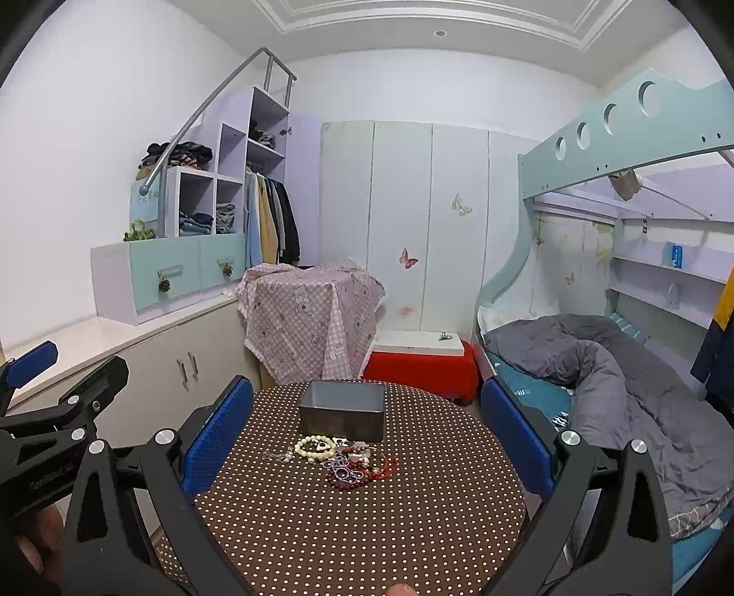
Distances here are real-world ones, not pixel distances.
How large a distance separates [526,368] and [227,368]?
1399 millimetres

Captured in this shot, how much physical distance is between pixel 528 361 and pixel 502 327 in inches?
15.04

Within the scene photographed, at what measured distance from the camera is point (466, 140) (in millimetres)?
1607

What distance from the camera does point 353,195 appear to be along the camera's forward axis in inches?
71.50

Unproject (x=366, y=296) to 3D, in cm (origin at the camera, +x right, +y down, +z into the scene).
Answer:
(0.7, -1.2, 164.0)

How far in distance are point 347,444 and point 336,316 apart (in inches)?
31.39

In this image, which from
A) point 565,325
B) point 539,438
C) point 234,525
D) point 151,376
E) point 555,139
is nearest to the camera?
point 539,438

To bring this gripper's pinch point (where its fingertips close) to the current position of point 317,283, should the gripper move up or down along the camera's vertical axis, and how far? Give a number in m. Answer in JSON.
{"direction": "up", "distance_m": 0.106}

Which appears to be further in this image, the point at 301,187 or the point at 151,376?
the point at 301,187

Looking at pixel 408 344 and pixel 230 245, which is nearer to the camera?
pixel 230 245

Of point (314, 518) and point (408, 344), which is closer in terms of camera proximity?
point (314, 518)

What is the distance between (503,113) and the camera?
4.961 ft

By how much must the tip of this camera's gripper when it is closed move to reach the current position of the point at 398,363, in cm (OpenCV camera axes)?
(19.6, 34.3, 151.2)

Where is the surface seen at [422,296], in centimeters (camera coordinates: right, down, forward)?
(38.6, -1.7, 189.3)

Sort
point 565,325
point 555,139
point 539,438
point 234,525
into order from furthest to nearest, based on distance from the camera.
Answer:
1. point 565,325
2. point 555,139
3. point 234,525
4. point 539,438

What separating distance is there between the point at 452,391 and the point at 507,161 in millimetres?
1560

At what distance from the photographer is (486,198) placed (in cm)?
167.5

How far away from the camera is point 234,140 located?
4.153 feet

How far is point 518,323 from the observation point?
1.55 meters

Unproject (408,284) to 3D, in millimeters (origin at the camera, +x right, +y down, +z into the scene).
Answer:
(288, -100, 1892)

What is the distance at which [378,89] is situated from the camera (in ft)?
5.30

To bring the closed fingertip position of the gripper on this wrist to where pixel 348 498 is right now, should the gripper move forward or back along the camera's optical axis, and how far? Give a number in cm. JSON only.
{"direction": "forward", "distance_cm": 19.4}

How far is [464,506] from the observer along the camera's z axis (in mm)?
293

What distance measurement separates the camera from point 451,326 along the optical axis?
1900mm

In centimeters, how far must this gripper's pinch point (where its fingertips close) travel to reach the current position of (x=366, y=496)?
30.7

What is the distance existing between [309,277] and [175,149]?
0.90 meters

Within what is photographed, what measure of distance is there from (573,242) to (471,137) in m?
1.03
